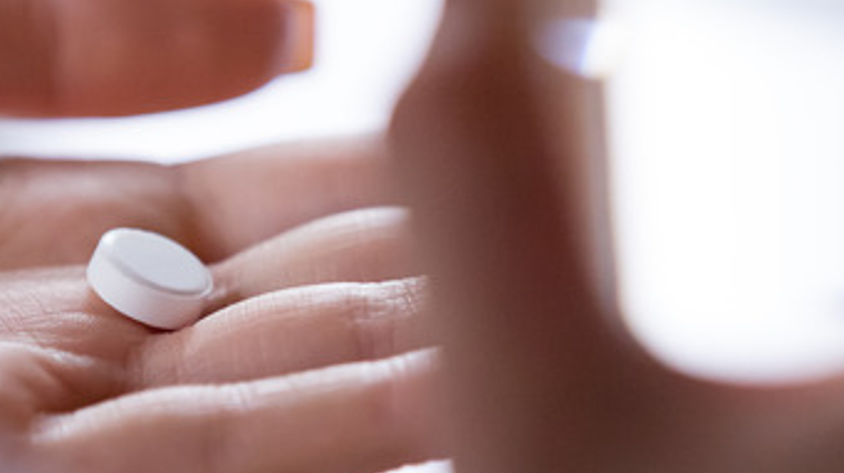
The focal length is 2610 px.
The estimated length of the white pill at [149, 278] is 1.2 centimeters.
Judging by eye, the white pill at [149, 278] is 26.0 centimeters from the camera.
